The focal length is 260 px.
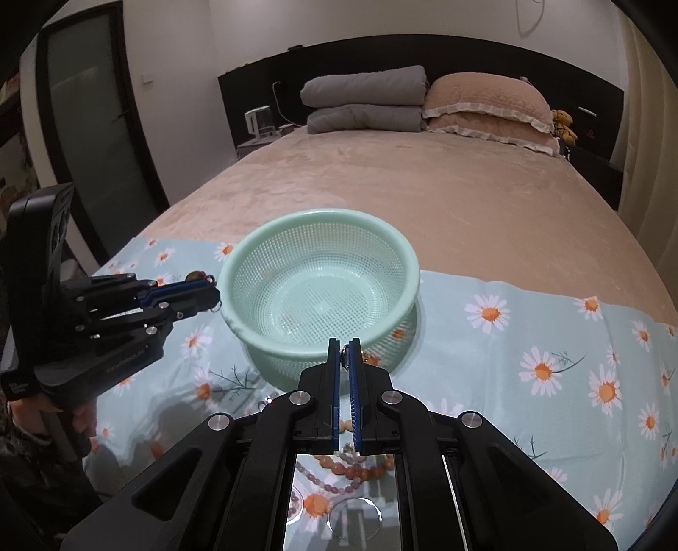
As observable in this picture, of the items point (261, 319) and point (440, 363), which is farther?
point (261, 319)

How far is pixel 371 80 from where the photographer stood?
94.1 centimetres

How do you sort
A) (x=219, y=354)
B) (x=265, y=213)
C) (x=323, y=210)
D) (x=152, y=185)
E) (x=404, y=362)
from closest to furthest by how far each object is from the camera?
1. (x=404, y=362)
2. (x=219, y=354)
3. (x=323, y=210)
4. (x=265, y=213)
5. (x=152, y=185)

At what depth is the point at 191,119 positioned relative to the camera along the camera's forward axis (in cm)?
146.2

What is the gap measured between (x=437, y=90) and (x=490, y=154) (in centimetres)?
50.6

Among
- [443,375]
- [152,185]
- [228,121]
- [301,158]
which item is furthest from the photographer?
[228,121]

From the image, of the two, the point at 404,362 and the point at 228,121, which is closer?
the point at 404,362

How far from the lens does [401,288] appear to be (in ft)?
0.864

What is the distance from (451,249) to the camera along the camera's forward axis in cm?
36.8

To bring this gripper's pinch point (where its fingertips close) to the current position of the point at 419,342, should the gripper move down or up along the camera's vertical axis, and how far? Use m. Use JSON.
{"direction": "down", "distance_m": 0.029}

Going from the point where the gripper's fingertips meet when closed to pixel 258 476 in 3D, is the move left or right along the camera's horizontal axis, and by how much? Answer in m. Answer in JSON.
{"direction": "left", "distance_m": 0.019}

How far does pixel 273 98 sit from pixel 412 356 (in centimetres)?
197.0

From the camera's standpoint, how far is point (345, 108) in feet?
3.501

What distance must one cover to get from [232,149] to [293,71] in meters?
0.916

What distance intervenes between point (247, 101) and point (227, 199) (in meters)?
1.576

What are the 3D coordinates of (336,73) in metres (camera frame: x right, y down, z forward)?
(-0.013, -1.316, 1.254)

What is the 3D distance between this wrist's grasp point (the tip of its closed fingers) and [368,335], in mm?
74

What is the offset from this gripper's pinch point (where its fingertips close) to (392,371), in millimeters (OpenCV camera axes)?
(53, 53, 118)

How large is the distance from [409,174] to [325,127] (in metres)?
0.786

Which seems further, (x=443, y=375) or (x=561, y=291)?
(x=561, y=291)

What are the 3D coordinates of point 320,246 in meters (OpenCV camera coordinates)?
(-0.024, -0.048, 0.354)

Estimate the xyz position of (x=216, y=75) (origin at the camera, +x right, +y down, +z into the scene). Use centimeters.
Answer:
(-101.8, -171.9, 147.1)

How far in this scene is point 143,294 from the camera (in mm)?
148

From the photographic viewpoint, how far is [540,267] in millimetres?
311

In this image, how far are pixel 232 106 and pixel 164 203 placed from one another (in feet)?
3.220

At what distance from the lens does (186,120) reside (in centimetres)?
143.1

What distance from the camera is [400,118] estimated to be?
3.328 feet
